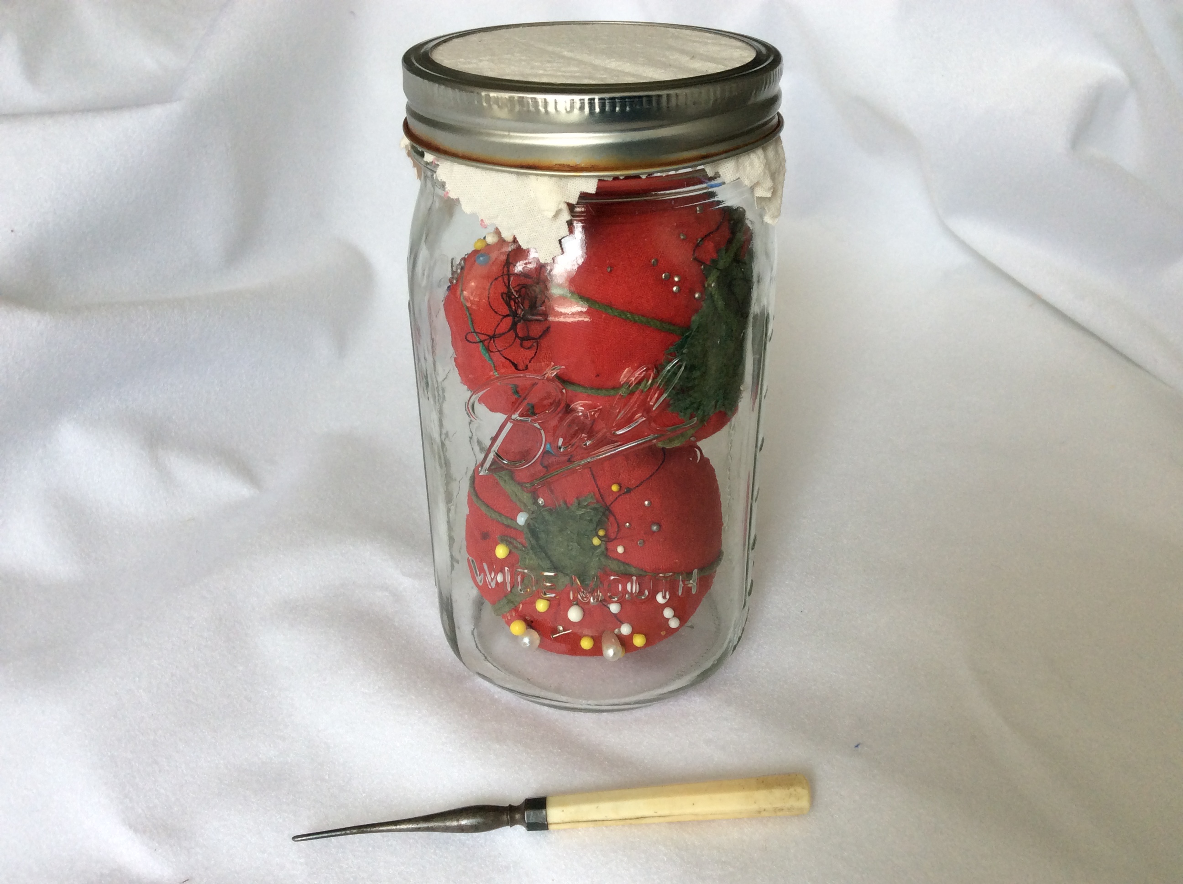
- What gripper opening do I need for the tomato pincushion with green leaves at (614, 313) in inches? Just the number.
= 3
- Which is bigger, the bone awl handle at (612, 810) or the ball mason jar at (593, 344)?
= ball mason jar
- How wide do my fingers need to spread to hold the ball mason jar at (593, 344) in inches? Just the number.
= 4
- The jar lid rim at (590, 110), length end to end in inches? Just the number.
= 3
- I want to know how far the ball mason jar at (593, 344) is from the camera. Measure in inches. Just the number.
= 17
